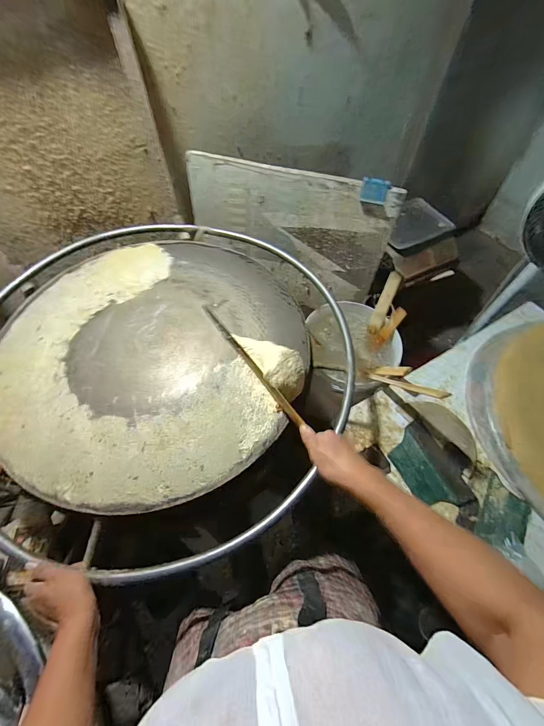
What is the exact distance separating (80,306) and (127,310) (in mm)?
102

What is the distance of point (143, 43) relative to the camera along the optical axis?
0.701 m

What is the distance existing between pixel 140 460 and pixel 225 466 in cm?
14.4

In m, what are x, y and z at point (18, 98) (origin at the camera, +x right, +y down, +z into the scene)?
(-0.524, -0.547, 0.664)

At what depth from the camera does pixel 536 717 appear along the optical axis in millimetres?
191

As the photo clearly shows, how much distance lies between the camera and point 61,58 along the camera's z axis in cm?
64.9

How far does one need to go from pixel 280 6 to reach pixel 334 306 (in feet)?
2.442

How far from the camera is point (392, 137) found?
1.275 m

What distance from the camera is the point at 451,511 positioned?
70.9cm

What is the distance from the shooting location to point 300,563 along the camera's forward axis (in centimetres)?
66.5

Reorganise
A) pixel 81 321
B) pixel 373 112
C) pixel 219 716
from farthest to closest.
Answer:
pixel 373 112, pixel 81 321, pixel 219 716

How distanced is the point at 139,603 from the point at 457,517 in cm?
105.9

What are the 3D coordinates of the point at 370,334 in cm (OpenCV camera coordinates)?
(30.0, -8.6, 97.9)

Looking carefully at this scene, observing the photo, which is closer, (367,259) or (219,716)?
(219,716)

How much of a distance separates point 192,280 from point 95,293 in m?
0.217

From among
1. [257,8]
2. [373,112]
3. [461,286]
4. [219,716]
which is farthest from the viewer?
[461,286]

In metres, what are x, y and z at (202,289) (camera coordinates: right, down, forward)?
(-0.164, -0.172, 0.752)

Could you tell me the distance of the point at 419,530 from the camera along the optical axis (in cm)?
38.3

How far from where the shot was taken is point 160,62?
2.443 ft

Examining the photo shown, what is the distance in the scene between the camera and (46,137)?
2.392ft

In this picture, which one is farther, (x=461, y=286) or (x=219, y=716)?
(x=461, y=286)

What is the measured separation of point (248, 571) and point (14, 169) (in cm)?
137.8
